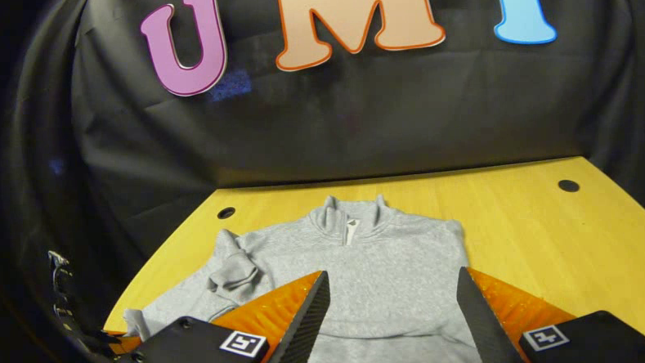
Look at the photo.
Operator: Let me know the depth of the spot at column 335, row 124.
Robot: Estimated at 23.0 inches.
Operator: Next: the spot at column 503, row 249 or the spot at column 468, row 139, which is closer to the camera?
Robot: the spot at column 503, row 249
Operator: How far does the camera sit from the spot at column 543, row 141?
Robot: Depth: 18.6 inches.
Operator: Which one's further back, the spot at column 203, row 122 or the spot at column 408, row 193?
Robot: My answer is the spot at column 203, row 122.
Operator: Compute the depth of the spot at column 233, row 289 in camera coordinates.
Robot: The spot at column 233, row 289 sits about 15.6 inches away.
Operator: Now find how far the spot at column 543, row 141 is from the spot at column 408, row 193.
Robot: Close to 15.2 inches.
